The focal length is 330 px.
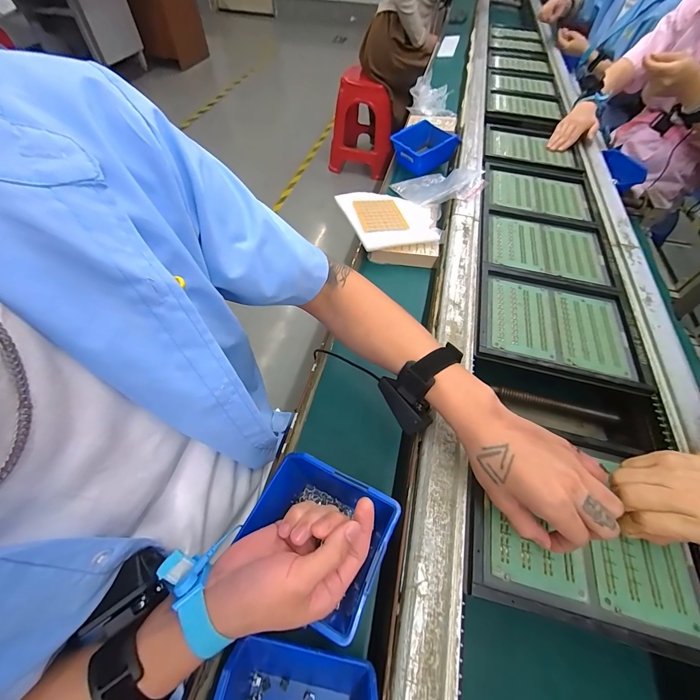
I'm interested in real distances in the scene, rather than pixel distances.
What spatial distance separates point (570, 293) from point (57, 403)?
2.014 feet

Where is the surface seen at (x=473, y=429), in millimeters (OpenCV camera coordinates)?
(113, 73, 303)

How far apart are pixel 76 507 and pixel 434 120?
41.49 inches

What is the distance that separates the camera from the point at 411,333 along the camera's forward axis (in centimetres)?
34.6

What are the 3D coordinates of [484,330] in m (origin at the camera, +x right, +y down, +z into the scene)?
(0.187, -0.027, 0.459)

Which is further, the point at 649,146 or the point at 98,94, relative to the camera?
the point at 649,146

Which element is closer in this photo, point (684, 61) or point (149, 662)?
point (149, 662)

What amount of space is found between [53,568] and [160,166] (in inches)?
9.87

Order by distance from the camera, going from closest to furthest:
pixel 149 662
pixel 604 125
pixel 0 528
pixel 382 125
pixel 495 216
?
pixel 0 528
pixel 149 662
pixel 495 216
pixel 604 125
pixel 382 125

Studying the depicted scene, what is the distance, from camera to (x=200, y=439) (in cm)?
28.0

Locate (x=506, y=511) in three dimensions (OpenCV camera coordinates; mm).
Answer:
(140, 145, 297)

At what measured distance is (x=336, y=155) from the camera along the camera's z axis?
2.017 meters

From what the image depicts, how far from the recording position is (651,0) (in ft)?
3.607

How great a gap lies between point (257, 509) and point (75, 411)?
0.686 ft

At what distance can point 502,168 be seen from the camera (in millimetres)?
724

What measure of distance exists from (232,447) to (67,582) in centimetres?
13.1

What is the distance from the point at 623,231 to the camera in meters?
0.598

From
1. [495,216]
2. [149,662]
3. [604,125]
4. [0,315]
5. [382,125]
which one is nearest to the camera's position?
[0,315]

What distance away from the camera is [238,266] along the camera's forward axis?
282 millimetres

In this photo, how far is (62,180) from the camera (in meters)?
0.171

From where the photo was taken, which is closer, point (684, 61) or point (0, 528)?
point (0, 528)

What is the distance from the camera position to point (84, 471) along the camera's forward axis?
21.1 centimetres

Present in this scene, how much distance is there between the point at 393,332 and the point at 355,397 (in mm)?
185
